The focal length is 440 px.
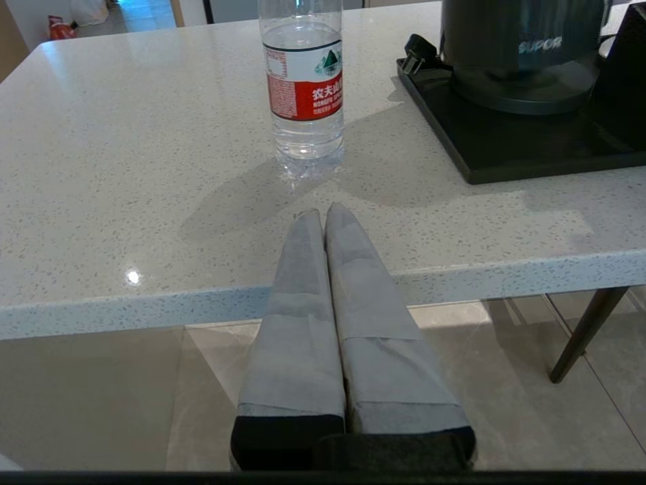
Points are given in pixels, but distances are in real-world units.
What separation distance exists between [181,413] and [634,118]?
45.52 inches

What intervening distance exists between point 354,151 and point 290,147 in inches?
3.10

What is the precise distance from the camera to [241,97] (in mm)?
513

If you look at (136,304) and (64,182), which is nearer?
(136,304)

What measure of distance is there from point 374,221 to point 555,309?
120.6 centimetres

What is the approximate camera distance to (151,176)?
0.40 meters

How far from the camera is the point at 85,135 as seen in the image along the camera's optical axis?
45.6 cm

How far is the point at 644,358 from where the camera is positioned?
123.3cm

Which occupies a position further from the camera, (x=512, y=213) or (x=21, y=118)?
(x=21, y=118)

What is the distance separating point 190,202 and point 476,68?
33.5cm

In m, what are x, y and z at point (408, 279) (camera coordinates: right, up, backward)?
(0.058, -0.026, -0.312)

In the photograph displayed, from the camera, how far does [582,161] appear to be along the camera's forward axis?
0.38m

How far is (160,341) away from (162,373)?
0.277 ft

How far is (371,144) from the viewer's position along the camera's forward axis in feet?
1.42

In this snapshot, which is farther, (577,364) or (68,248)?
(577,364)

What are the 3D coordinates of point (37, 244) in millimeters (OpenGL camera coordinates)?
(-238, -1, -335)

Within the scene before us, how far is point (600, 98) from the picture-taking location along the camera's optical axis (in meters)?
0.46

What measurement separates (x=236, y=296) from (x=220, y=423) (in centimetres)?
96.4

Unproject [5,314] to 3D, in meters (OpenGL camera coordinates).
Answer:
(-0.233, -0.053, -0.292)

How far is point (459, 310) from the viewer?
135.4cm

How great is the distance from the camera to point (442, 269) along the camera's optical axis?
0.31 m

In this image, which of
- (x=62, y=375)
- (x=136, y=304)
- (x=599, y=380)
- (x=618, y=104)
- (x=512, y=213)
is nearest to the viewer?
(x=136, y=304)

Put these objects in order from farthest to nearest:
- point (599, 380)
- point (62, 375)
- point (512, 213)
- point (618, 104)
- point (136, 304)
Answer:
point (599, 380), point (62, 375), point (618, 104), point (512, 213), point (136, 304)
